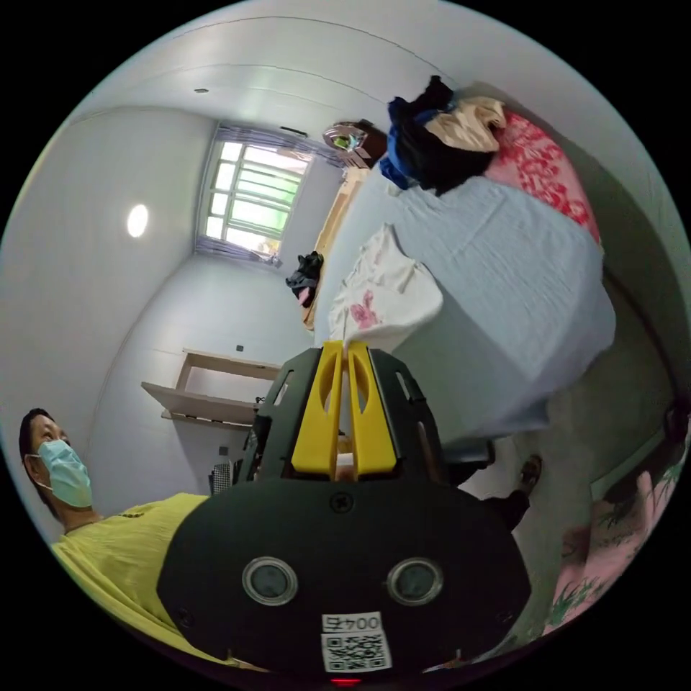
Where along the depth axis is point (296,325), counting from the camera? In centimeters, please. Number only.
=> 377.2
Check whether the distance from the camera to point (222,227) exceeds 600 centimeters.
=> No
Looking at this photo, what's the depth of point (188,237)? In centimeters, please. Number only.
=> 311.9
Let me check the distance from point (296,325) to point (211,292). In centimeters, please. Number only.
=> 181.1
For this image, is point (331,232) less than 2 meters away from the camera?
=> No
